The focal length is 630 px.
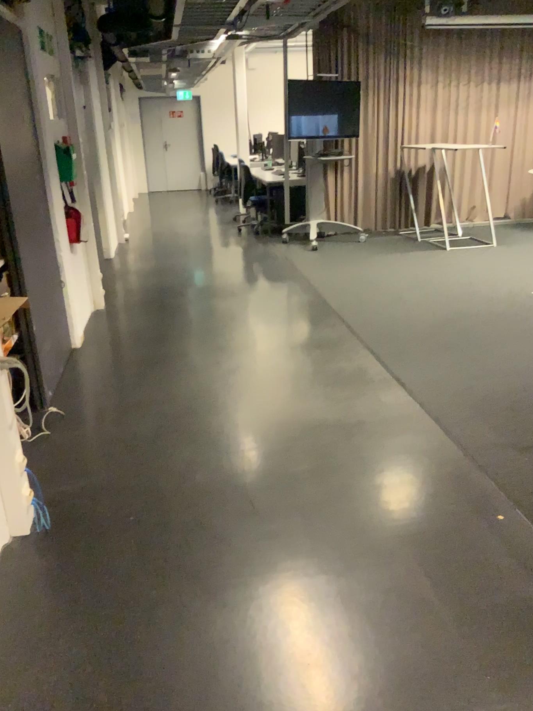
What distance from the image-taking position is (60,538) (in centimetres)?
241

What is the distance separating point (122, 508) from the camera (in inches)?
102

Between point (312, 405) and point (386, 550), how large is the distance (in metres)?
1.25

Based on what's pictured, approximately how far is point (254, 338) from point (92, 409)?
4.63 ft

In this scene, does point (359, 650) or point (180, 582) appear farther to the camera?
point (180, 582)

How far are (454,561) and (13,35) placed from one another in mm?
3261

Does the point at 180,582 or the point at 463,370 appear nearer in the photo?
the point at 180,582

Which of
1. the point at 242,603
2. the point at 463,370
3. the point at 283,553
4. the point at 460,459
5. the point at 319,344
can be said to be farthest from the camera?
the point at 319,344

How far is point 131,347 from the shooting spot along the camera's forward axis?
4428mm

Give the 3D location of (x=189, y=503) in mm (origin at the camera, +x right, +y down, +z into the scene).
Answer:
(-318, 611, 2604)

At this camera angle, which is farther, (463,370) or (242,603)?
(463,370)

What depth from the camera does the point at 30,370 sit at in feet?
9.44

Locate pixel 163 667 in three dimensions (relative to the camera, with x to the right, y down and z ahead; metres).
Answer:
(-0.30, 0.90, 1.82)

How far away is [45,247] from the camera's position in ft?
12.4

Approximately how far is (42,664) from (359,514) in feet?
4.08

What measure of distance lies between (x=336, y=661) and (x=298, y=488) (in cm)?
93

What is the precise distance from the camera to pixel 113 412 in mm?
3442

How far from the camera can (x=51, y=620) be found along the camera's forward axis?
2.01 m

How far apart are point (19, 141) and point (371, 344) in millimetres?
2503

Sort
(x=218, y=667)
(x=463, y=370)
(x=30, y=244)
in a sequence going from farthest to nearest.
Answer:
(x=463, y=370) → (x=30, y=244) → (x=218, y=667)

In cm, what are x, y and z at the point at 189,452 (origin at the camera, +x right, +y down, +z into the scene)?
(-37, 47, 300)

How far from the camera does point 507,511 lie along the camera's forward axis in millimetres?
2455

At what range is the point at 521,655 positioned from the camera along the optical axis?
5.95ft
